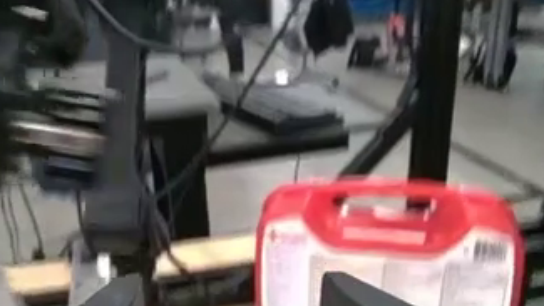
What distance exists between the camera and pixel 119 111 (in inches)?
22.99

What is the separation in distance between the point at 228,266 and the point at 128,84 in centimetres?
27.5

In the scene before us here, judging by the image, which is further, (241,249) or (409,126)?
(241,249)

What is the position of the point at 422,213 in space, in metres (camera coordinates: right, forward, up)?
(0.152, 0.587, -0.064)

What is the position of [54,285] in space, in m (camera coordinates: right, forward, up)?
(-0.289, 0.675, -0.175)

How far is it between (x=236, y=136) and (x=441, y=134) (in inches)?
20.68

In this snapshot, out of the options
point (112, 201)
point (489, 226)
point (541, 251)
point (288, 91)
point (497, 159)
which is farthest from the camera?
point (497, 159)

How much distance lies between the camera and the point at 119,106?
58.4 cm

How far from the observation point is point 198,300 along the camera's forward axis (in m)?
0.639

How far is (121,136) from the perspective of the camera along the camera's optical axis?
0.586 m

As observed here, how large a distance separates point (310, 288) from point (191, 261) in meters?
0.249

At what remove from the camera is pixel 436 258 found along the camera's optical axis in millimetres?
524

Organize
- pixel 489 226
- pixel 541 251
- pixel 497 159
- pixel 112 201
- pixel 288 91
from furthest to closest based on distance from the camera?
pixel 497 159, pixel 288 91, pixel 541 251, pixel 112 201, pixel 489 226

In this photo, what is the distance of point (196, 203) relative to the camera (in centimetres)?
100.1

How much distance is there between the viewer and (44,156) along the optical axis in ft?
0.906

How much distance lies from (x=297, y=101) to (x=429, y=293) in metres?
0.727

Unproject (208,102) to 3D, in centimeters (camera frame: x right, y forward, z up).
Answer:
(-12.4, 103.0, 9.4)

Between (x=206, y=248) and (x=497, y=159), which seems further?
(x=497, y=159)

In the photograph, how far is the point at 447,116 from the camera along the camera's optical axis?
2.120 feet

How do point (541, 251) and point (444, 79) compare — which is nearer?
point (444, 79)

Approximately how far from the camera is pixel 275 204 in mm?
558

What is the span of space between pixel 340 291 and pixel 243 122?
3.513 ft

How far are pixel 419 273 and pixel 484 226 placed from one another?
71 millimetres
